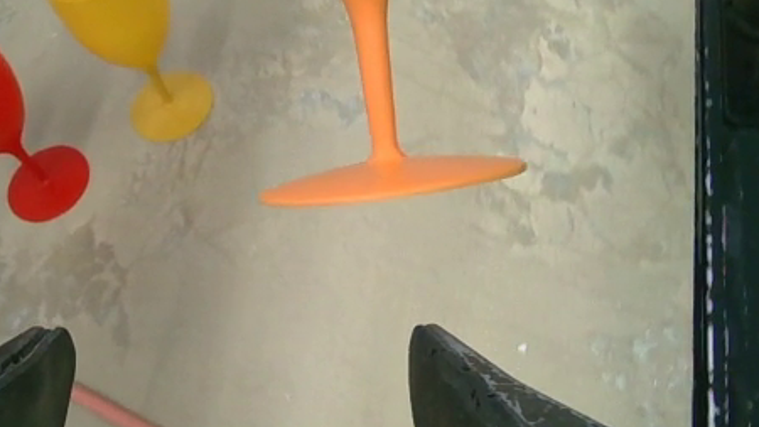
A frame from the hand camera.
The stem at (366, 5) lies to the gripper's right.
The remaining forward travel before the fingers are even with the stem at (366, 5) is 9.4 cm.
